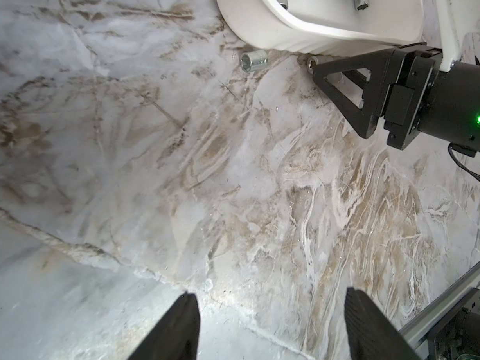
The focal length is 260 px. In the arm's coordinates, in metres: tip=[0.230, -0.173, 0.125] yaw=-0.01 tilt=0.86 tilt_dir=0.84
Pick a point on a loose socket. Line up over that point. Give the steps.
Loose socket: pixel (253, 60)
Going straight down, the gripper lands at: (175, 252)
Error right in the image: about 0.051 m
Error up in the image: about 0.140 m
Image right, in the arm's axes = (cos(yaw), sin(yaw)) = (cos(-0.01), sin(-0.01)) = (1.000, -0.010)
Image up, in the arm's axes = (-sin(yaw), cos(yaw)) = (0.010, 1.000)
Move = error right * image right + error up * image up = 0.051 * (1.000, -0.010) + 0.140 * (0.010, 1.000) = (0.052, 0.139) m
Goal = tip + move = (0.230, -0.173) + (0.052, 0.139) = (0.282, -0.034) m
Distance to move = sqrt(0.052^2 + 0.139^2) = 0.148 m
Lined up already (within 0.02 m)? 0.148 >= 0.02, so no
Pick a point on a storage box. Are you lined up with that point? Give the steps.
Storage box: pixel (268, 26)
Going straight down, the gripper lands at: (175, 252)
Error right in the image: about 0.043 m
Error up in the image: about 0.149 m
Image right, in the arm's axes = (cos(yaw), sin(yaw)) = (cos(-0.01), sin(-0.01)) = (1.000, -0.010)
Image up, in the arm's axes = (-sin(yaw), cos(yaw)) = (0.010, 1.000)
Move = error right * image right + error up * image up = 0.043 * (1.000, -0.010) + 0.149 * (0.010, 1.000) = (0.044, 0.149) m
Goal = tip + move = (0.230, -0.173) + (0.044, 0.149) = (0.274, -0.024) m
Distance to move = sqrt(0.044^2 + 0.149^2) = 0.155 m
Lined up (within 0.02 m)? 0.155 >= 0.02, so no
